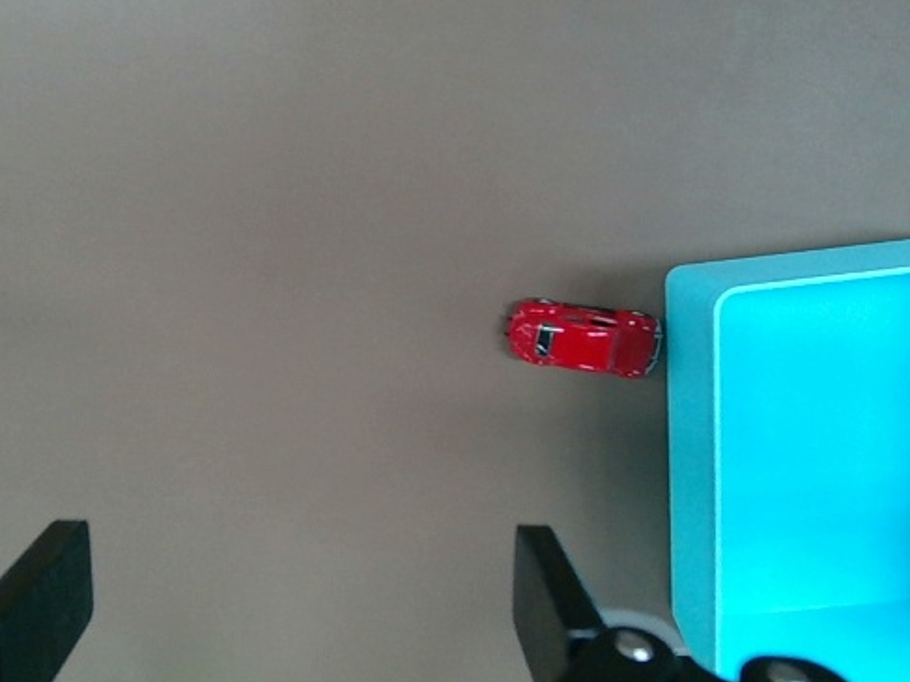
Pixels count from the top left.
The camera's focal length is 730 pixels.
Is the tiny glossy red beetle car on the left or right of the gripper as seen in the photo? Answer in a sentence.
For alignment with the tiny glossy red beetle car, the direction of travel is right.

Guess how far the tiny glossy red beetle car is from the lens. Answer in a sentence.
Along the camera's viewing axis, the tiny glossy red beetle car is 19.9 in out.

